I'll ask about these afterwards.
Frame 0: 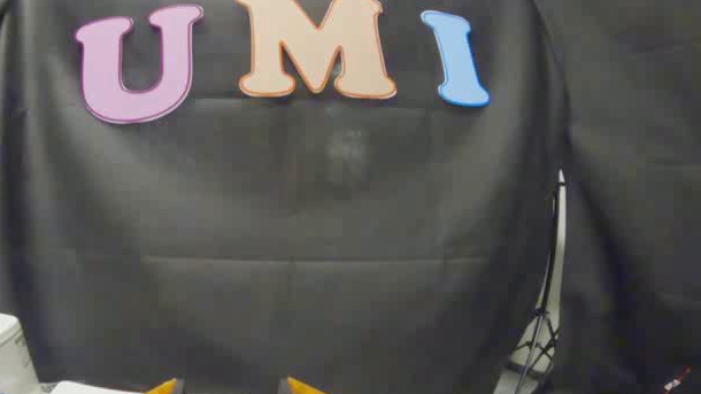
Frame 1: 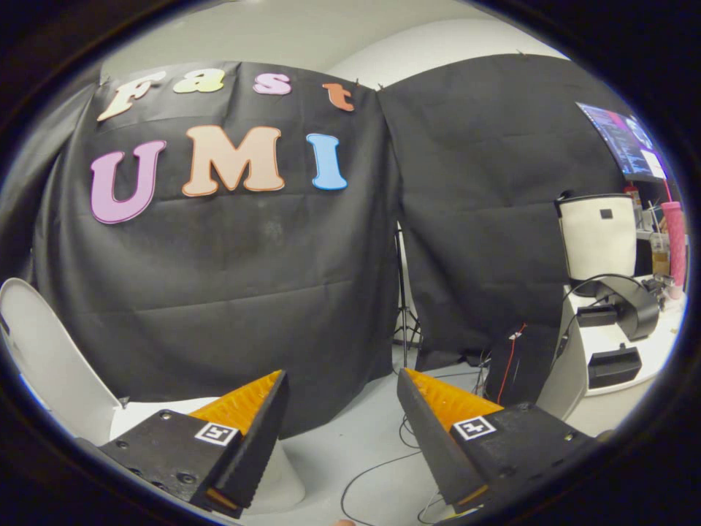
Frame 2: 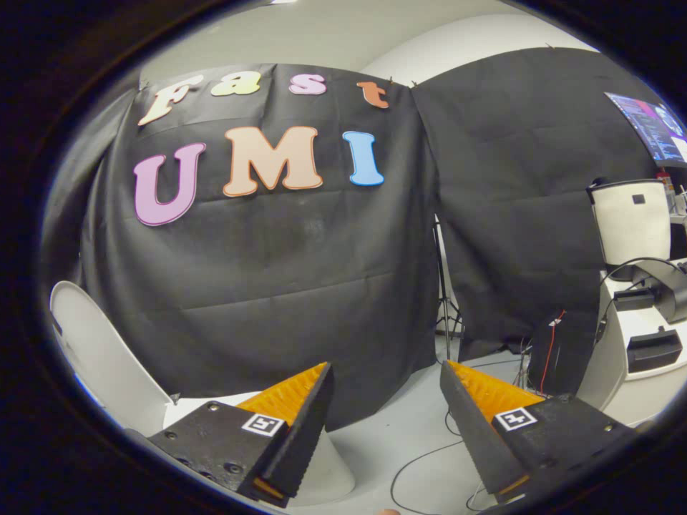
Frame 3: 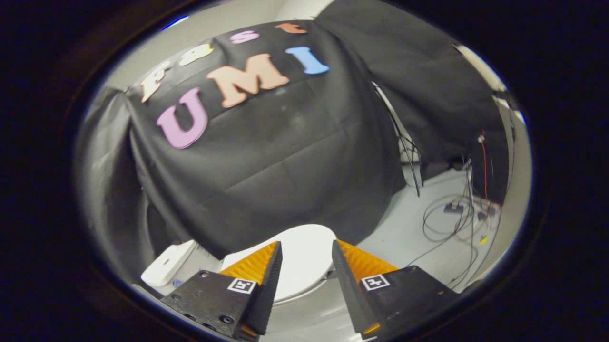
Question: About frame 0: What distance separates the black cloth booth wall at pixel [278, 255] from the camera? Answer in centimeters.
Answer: 65.5 centimetres

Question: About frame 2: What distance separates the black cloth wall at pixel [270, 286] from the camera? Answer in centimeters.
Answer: 65.1 centimetres

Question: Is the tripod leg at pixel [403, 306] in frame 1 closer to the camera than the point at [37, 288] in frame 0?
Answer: No

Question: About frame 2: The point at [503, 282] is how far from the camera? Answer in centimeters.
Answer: 64.2 centimetres

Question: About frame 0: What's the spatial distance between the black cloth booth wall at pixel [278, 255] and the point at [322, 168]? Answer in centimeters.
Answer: 20.3 centimetres

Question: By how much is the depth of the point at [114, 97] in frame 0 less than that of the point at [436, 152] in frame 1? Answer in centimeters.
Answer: 14.9 centimetres

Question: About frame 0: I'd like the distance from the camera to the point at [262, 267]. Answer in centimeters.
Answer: 64.5 centimetres

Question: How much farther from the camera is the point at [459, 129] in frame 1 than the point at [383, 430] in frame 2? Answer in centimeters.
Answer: 19.4 centimetres

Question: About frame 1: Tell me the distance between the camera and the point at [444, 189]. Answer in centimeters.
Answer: 75.9 centimetres

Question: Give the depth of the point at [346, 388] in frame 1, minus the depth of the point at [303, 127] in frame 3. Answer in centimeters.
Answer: 14.0 centimetres

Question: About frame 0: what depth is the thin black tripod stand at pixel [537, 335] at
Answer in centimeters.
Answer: 76.8 centimetres

